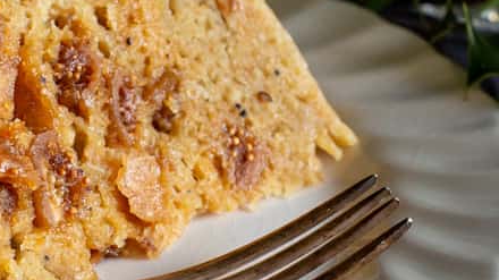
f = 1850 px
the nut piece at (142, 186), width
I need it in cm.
~0.8cm

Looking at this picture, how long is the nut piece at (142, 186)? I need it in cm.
~1.2cm

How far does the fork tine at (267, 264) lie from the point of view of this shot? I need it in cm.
~31.6cm

